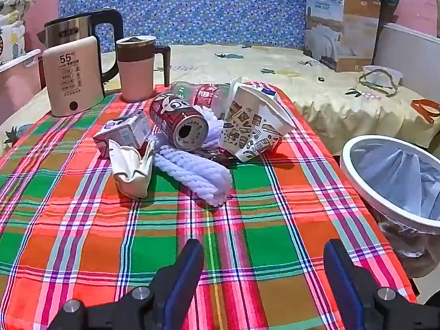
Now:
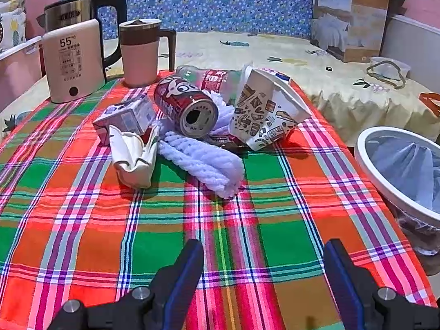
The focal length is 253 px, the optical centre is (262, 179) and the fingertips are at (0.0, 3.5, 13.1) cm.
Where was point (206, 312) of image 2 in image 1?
[196, 306]
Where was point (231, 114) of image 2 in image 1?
[220, 129]
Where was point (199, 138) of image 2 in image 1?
[191, 151]
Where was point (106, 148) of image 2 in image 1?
[106, 161]
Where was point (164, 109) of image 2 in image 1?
[159, 125]
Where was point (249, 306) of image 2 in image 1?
[234, 302]
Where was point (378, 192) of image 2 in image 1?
[361, 198]
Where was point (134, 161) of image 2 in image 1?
[132, 173]
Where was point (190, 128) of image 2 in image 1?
[182, 142]
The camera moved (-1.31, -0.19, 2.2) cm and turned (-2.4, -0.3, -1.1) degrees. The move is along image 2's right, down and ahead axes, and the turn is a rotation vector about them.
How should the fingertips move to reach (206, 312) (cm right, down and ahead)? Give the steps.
Same point in image 1: (196, 306)
Lens distortion: large, but it mostly cancels out here
Corrected for the turn = (196, 306) rotated by (2.4, 0.3, 1.1) degrees = (196, 292)
Disparity in y = 292 − 312 = -20 px
Pixels from centre = 292 − 179 = 113 px
Depth = (focal length × move down − pixels from centre × move ahead) / disparity = (253 × (-0.19) − 113 × 2.2) / (-20) = (-48.07 − 248.6) / (-20) = -296.67 / (-20) = 14.8 cm
Right of the camera ≈ -3.7 cm
Down from the camera ≈ 8.8 cm
From the fingertips = (right, down, depth) − fingertips = (-3.7, 8.8, 14.8) − (0.0, 3.5, 13.1) = (-3.7, 5.3, 1.7) cm
Is that point where the fingertips would close? no
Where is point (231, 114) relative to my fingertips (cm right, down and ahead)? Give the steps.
Same point in image 1: (220, 129)
Lens distortion: small
Corrected for the turn = (220, 129) rotated by (2.4, 0.3, 1.1) degrees = (222, 117)
Disparity in x = 222 − 231 = -9 px, too small to triangulate
Depth ≈ 32.1 cm
Right of the camera ≈ -4.1 cm
Down from the camera ≈ -8.4 cm
From the fingertips = (right, down, depth) − fingertips = (-4.1, -8.4, 32.1) − (0.0, 3.5, 13.1) = (-4.1, -11.9, 19.0) cm
Is that point where the fingertips would close? no
